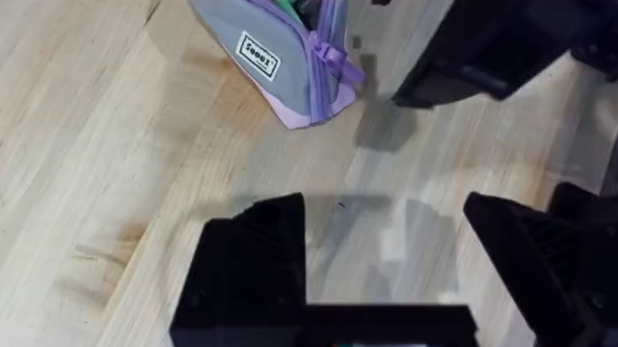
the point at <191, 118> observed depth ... 32 centimetres
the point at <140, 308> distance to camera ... 29 centimetres
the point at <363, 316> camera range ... 9 centimetres
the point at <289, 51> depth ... 27 centimetres
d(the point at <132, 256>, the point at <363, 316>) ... 27 centimetres
